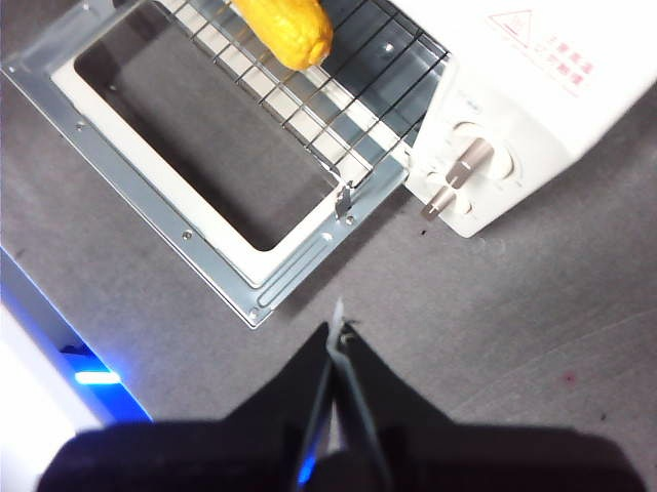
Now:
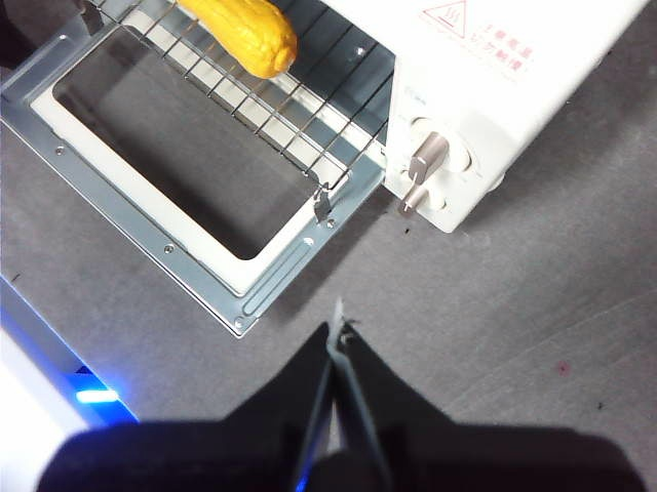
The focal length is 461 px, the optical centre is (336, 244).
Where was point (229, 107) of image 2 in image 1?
[256, 95]
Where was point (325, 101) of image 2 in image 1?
[355, 98]
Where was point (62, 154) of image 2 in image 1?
[81, 130]
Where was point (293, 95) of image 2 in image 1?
[322, 89]
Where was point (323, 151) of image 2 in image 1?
[350, 148]
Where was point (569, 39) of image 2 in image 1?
[629, 57]
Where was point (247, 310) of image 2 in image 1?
[263, 301]
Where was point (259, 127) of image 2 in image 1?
[286, 119]
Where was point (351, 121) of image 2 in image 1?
[380, 120]
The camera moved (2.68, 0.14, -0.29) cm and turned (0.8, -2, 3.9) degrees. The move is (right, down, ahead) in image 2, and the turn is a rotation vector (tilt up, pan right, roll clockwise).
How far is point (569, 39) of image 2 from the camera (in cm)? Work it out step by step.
Same point in image 1: (629, 57)
Lens distortion: small
Without the rotation = (629, 57) rotated by (-0.8, 2, -3.9) degrees = (637, 40)
Shift in x = 637 − 569 = 68 px
Pixels from centre = 637 − 336 = 301 px
Depth = (focal length × move right − pixels from centre × move ahead) / shift = (461 × 2.68 − 301 × (-0.29)) / 68 = (1235.48 − (-87.29)) / 68 = 1322.77 / 68 = 19.5 cm
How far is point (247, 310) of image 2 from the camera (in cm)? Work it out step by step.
Same point in image 1: (263, 301)
Lens distortion: small
Without the rotation = (263, 301) rotated by (-0.8, 2, -3.9) degrees = (284, 312)
Shift in x = 284 − 247 = 37 px
Pixels from centre = 284 − 336 = -52 px
Depth = (focal length × move right − pixels from centre × move ahead) / shift = (461 × 2.68 − (-52) × (-0.29)) / 37 = (1235.48 − 15.08) / 37 = 1220.4 / 37 = 33.0 cm
